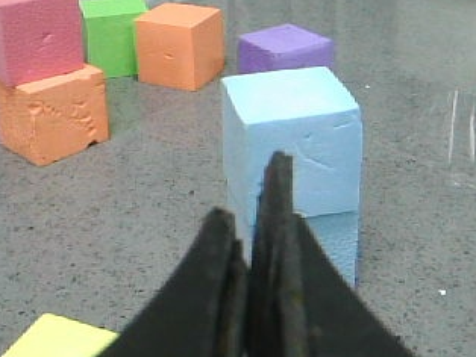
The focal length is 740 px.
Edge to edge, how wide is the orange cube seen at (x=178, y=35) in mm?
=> 82
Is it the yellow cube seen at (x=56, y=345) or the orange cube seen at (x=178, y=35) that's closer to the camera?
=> yellow cube
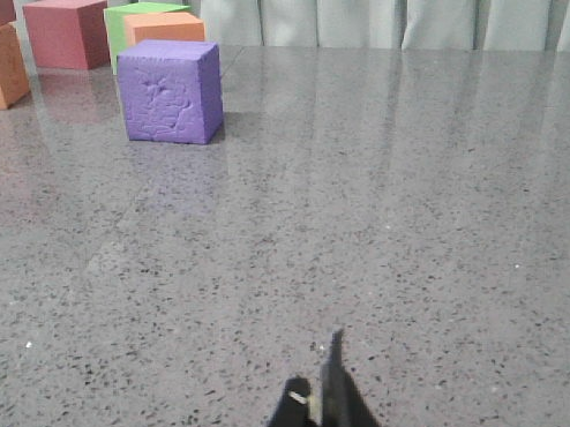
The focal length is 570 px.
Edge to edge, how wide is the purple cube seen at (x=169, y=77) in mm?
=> 73
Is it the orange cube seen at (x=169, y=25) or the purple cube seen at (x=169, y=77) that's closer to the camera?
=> purple cube
